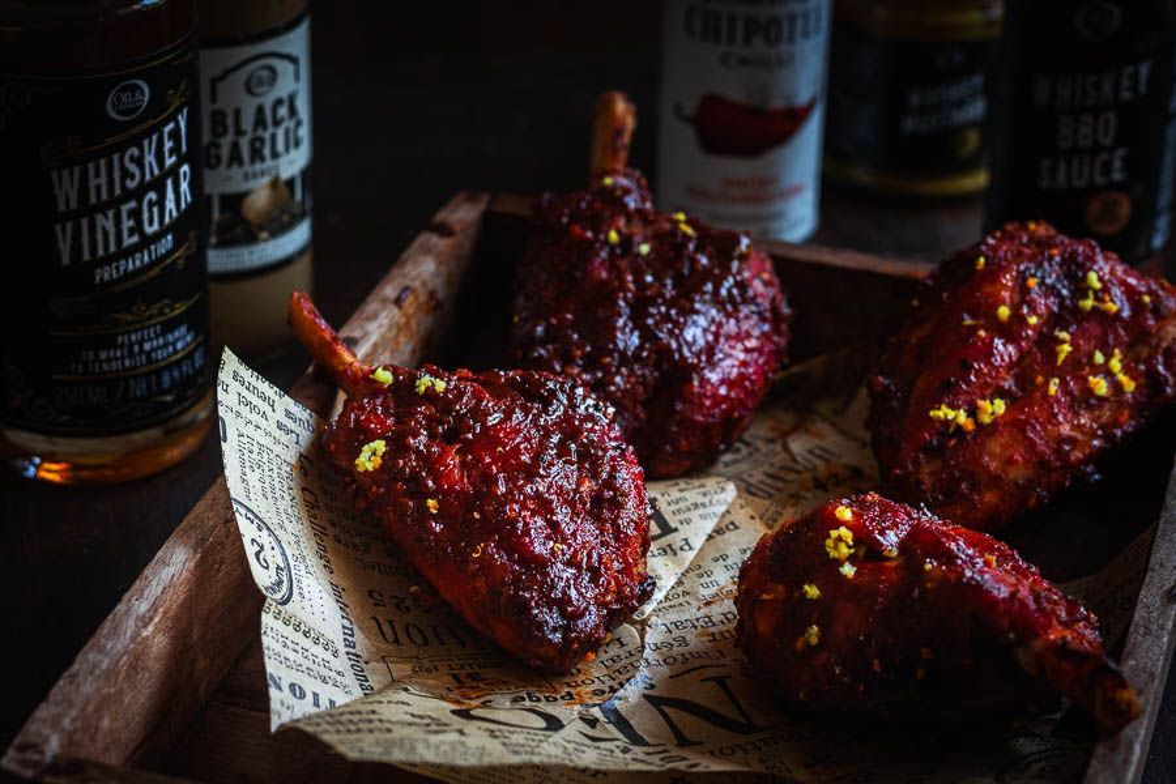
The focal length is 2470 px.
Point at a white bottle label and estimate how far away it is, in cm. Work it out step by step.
Pixel: (258, 150)
Edges: (252, 271), (260, 41)
Apparent size = √((260 − 252)² + (271 − 41)²) = 230 px
Actual size ≈ 7.7 cm
Depth = focal length × actual size / apparent size = 2470 × 7.7 / 230 = 82.7 cm
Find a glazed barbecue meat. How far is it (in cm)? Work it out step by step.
Pixel: (916, 620)
Edges: (740, 580), (1128, 686)
Apparent size = √((1128 − 740)² + (686 − 580)²) = 402 px
Actual size ≈ 10.8 cm
Depth = focal length × actual size / apparent size = 2470 × 10.8 / 402 = 66.4 cm
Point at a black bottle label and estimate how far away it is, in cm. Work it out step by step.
Pixel: (908, 102)
Edges: (830, 94), (985, 111)
Apparent size = √((985 − 830)² + (111 − 94)²) = 156 px
Actual size ≈ 6.1 cm
Depth = focal length × actual size / apparent size = 2470 × 6.1 / 156 = 96.6 cm
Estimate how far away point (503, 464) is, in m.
0.70
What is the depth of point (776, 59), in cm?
91.6
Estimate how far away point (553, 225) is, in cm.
80.2
